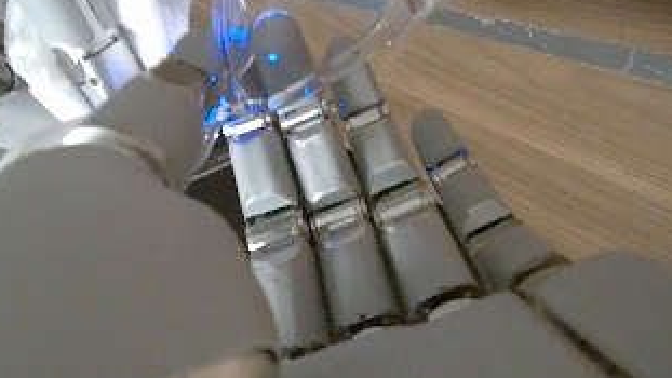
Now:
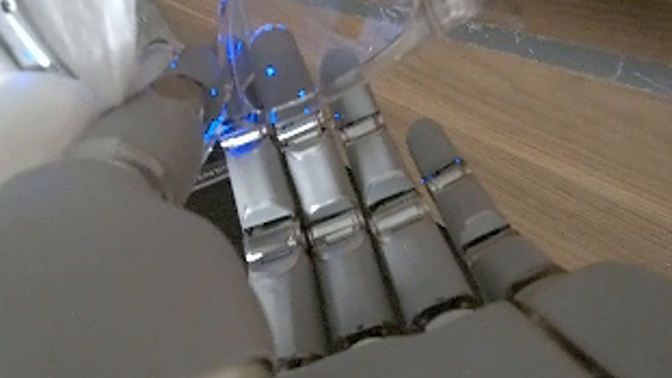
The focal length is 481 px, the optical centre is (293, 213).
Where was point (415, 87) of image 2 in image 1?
[429, 79]
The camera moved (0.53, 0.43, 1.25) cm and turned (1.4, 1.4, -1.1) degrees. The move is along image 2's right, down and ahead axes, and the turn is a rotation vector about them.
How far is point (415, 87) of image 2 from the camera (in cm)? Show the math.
Same point in image 1: (429, 79)
Lens distortion: small, but non-square pixels can throw off triangulation
Depth by eye ≈ 41.7 cm
